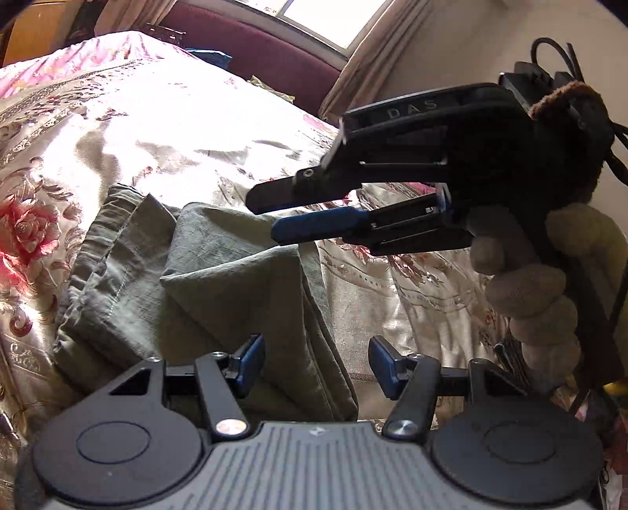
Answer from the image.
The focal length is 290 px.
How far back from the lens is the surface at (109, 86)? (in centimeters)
I'd say 38.6 cm.
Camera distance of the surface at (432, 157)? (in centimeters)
Approximately 11.8 cm.
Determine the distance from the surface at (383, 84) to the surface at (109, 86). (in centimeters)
Just about 213.2 cm.
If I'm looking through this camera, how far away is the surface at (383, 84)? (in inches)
About 76.4 in from the camera.
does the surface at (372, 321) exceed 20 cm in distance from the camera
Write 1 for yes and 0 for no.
1
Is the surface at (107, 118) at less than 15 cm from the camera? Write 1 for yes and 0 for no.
0
